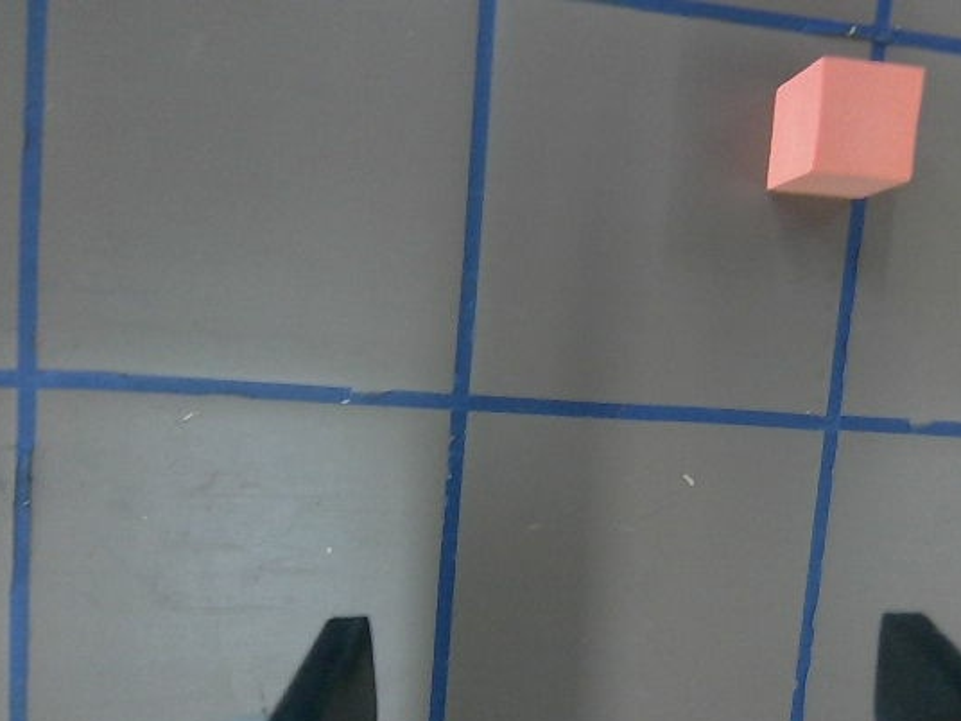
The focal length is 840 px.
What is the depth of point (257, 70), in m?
0.465
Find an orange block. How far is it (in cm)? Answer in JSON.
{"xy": [845, 121], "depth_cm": 45.8}
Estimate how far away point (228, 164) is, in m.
0.468
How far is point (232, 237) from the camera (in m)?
0.472
